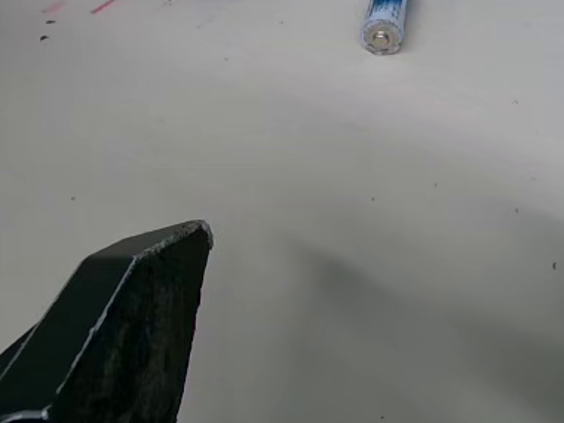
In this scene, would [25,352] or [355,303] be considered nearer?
[25,352]

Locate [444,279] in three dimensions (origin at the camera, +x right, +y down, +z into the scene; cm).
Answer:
(3.8, 1.6, 13.3)

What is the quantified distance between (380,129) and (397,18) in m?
0.042

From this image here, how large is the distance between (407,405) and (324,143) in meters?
0.078

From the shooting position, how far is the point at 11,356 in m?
0.065

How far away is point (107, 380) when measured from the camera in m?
0.066

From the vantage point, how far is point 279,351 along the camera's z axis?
0.127m

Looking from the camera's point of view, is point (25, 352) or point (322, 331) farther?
point (322, 331)

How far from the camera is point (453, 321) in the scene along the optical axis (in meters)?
0.126

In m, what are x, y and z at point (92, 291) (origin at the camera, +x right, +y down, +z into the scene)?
(-0.021, 0.009, 0.070)

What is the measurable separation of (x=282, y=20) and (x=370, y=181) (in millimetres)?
83

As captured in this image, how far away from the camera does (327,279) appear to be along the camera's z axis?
0.454 ft

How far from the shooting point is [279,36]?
201 millimetres

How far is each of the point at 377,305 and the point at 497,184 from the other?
4.7 centimetres

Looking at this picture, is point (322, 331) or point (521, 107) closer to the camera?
point (322, 331)

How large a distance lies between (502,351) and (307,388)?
0.042m

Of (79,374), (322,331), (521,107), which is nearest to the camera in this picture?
(79,374)

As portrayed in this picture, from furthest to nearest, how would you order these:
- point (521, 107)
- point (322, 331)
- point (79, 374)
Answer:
1. point (521, 107)
2. point (322, 331)
3. point (79, 374)

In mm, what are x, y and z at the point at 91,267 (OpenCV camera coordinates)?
(-23, 7, 74)

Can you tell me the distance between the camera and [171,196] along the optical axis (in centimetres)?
16.2

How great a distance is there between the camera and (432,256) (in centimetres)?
13.8

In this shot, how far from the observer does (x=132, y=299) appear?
0.238 feet

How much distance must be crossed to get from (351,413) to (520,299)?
4.5 centimetres
